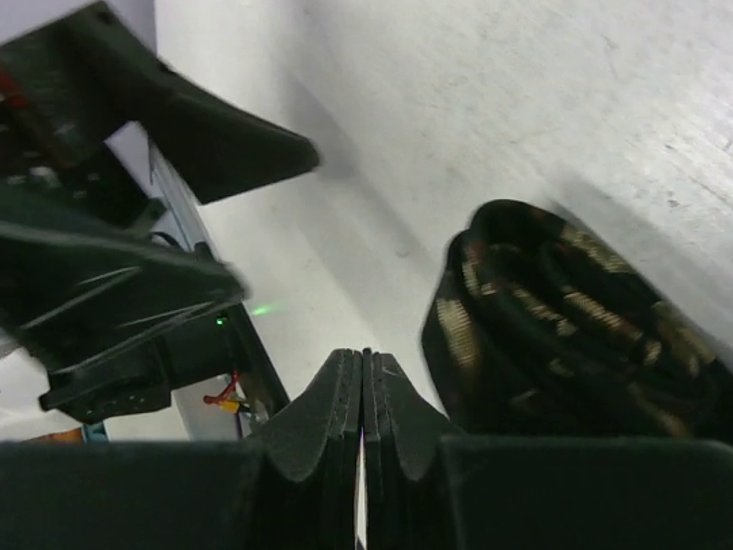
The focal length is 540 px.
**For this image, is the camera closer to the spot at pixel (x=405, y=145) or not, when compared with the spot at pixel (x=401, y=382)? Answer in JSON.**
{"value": false}

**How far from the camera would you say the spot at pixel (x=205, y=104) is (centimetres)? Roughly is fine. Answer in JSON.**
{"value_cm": 23}

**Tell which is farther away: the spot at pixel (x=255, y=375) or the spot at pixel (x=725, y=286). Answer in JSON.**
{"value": "spot at pixel (x=255, y=375)"}

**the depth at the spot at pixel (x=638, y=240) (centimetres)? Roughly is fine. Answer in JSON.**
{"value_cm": 14}

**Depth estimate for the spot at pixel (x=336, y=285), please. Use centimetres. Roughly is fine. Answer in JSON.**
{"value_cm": 29}

